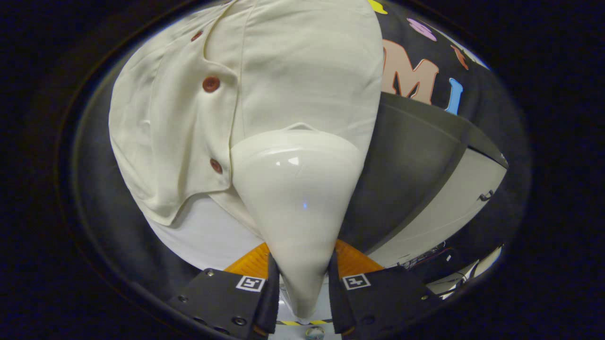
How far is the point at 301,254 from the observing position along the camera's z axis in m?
0.10

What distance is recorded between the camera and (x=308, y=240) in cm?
10.7

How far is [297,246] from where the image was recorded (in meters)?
0.10

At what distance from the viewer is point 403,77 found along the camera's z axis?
0.34 meters

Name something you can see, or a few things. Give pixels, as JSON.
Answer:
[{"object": "buttons", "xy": [211, 84]}]
